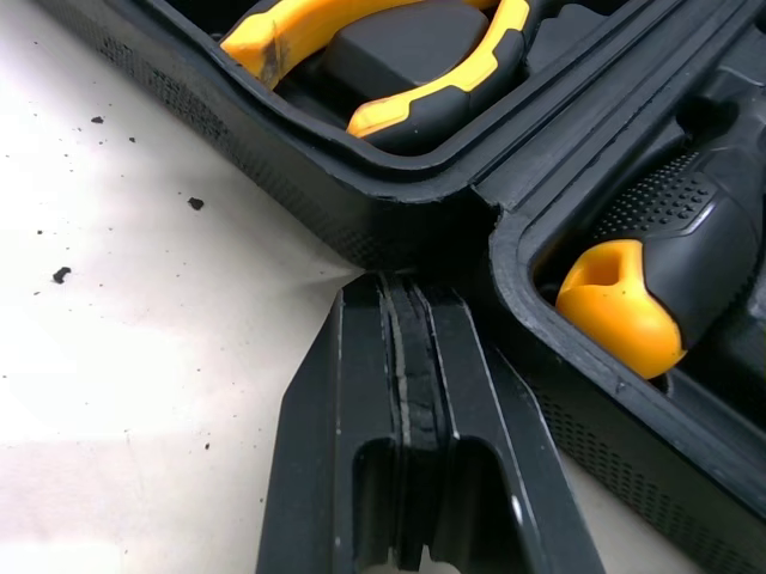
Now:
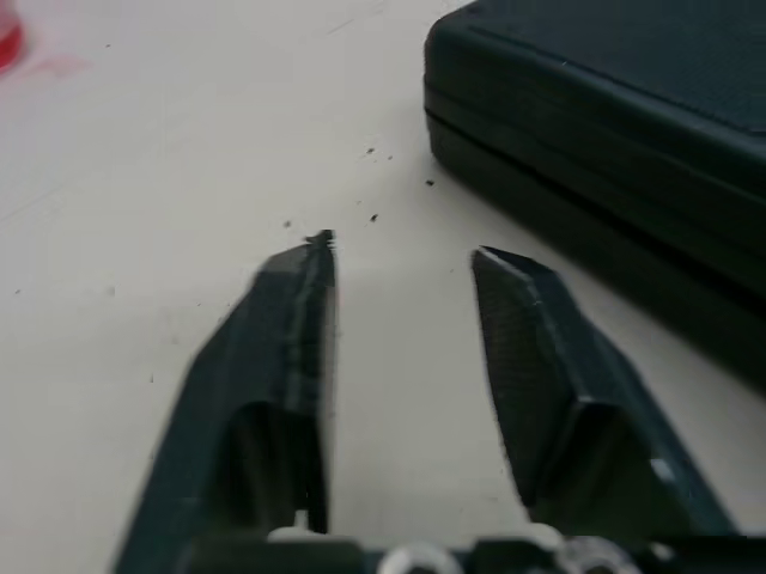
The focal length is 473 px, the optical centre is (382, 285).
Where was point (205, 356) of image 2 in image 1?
on the gripper
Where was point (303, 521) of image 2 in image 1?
on the gripper
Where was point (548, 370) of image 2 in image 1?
on the gripper
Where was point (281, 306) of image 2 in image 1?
on the gripper
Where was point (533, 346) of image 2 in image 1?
on the gripper
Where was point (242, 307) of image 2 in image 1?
on the gripper
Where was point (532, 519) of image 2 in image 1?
on the gripper
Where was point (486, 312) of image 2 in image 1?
on the gripper
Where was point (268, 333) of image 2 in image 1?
on the gripper
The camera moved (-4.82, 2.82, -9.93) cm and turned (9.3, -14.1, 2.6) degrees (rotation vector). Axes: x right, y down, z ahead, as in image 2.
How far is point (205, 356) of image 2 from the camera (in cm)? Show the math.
In image 1: it moves with the camera, so can't triangulate
Depth ≈ 6.3 cm
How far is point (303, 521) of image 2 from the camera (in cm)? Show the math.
In image 1: it moves with the camera, so can't triangulate
Depth ≈ 7.3 cm
